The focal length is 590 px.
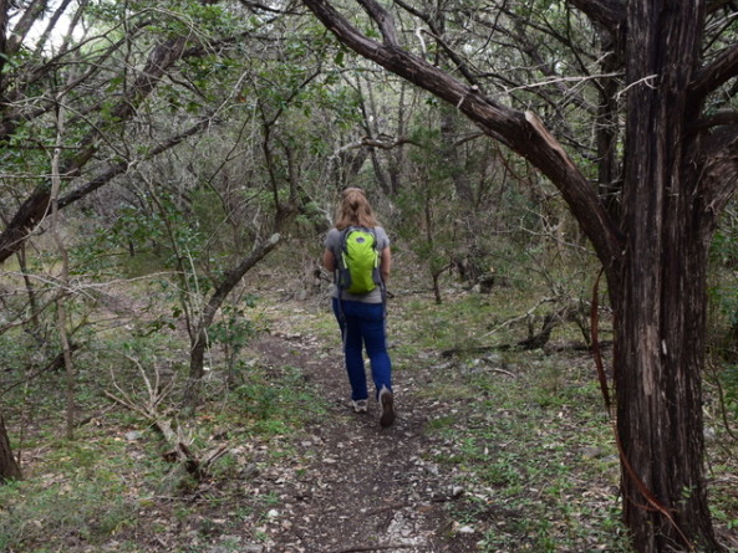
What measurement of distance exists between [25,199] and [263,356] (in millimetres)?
3625

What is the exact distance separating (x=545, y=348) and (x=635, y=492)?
14.6 feet

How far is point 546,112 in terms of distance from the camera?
5990 millimetres

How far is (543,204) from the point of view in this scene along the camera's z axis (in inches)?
249

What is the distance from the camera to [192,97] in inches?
265

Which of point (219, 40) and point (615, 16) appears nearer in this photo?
point (615, 16)

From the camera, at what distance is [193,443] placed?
4560 mm

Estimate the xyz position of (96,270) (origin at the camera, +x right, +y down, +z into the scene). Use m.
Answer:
(-2.81, -0.07, 6.15)

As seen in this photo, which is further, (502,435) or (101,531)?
(502,435)

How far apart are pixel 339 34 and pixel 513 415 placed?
362 cm

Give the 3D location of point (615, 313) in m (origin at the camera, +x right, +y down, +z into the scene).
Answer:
(1.17, 0.18, 2.79)

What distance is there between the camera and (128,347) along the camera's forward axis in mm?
6273

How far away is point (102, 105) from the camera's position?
484 centimetres

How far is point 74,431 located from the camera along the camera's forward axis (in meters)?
5.53

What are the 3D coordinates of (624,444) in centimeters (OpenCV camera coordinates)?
(121, 80, 281)

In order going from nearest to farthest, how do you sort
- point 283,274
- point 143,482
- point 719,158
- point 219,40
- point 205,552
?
1. point 719,158
2. point 205,552
3. point 143,482
4. point 219,40
5. point 283,274

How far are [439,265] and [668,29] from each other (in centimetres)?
791

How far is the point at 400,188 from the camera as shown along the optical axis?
12072 millimetres

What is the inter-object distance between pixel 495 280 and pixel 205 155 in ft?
18.4

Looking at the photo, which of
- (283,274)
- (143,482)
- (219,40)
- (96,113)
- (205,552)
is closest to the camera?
(205,552)

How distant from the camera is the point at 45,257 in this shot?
6244 mm

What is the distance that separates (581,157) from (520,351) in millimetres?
2496
